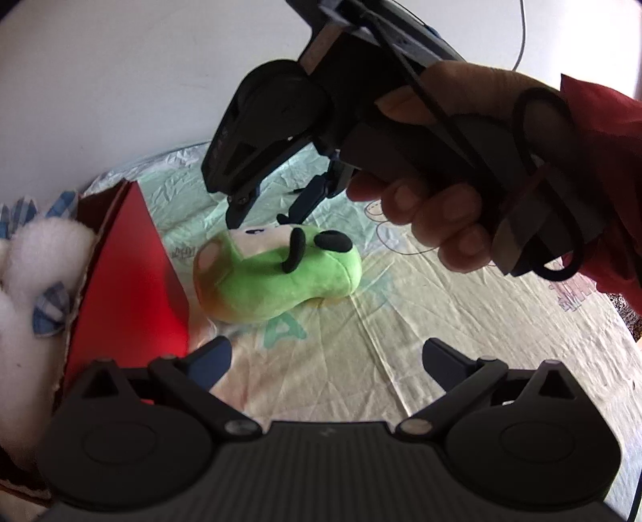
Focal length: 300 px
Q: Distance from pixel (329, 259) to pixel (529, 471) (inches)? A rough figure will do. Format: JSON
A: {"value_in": 7}
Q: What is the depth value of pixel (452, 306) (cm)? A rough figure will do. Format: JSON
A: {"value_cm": 25}
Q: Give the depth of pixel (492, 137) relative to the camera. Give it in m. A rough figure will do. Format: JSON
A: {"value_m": 0.10}
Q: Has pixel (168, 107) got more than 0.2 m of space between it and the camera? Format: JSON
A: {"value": true}
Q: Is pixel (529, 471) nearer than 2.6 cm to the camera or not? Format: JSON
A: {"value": false}
